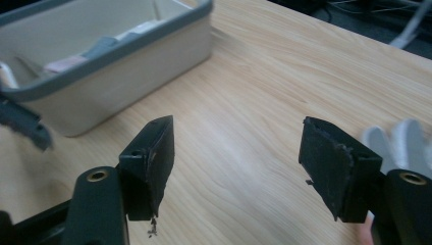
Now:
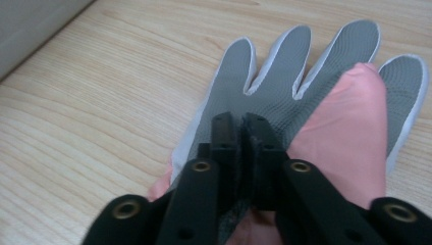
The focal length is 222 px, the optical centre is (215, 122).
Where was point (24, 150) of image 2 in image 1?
hidden
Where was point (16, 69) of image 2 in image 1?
[140, 100]
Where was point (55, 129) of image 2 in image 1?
hidden
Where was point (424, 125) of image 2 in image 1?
hidden
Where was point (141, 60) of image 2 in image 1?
[215, 119]
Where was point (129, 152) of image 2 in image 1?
[193, 178]
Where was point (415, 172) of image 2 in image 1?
out of view
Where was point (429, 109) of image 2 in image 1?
hidden
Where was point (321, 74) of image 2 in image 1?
hidden
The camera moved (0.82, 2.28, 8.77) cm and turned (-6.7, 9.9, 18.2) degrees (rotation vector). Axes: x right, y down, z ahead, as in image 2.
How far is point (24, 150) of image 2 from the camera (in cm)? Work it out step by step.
Match in image 1: hidden, so can't triangulate
Estimated depth ≈ 15.0 cm
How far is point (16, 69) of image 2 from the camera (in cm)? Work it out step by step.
Match in image 1: (140, 100)
Lens distortion: small
Corrected for the turn = (140, 100) rotated by (6.7, -9.9, -18.2) degrees = (86, 104)
Disparity in x = 86 - 16 = 70 px
Pixels from centre = 86 - 215 = -129 px
Depth = (focal length × move right - pixels from centre × move ahead) / disparity = (222 × 0.82 - (-129) × 8.77) / 70 = (182.04 - (-1131.33)) / 70 = 1313.37 / 70 = 18.8 cm
